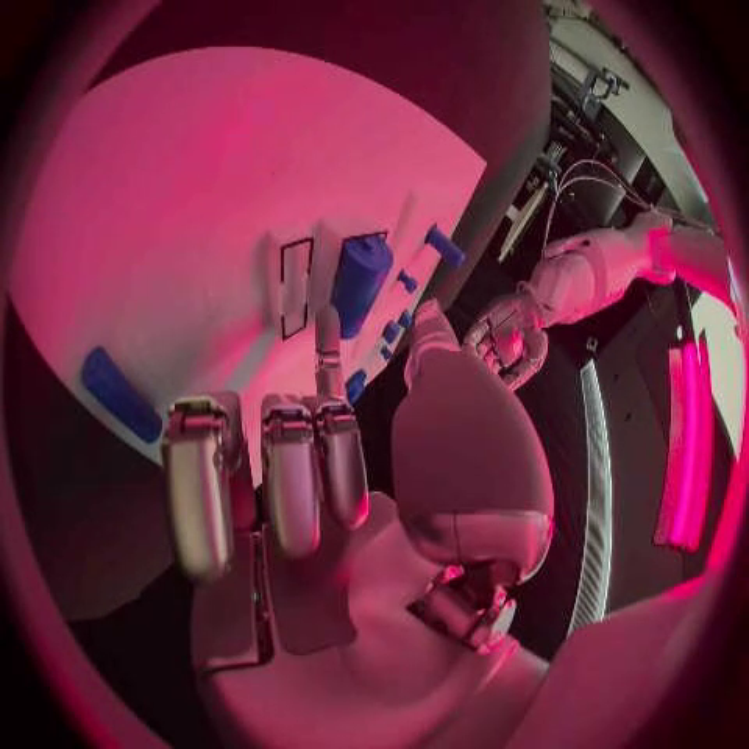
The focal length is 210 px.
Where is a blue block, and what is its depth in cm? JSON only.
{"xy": [361, 280], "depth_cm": 11.4}
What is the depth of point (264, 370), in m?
0.146
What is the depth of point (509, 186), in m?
0.324
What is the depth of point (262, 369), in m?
0.144
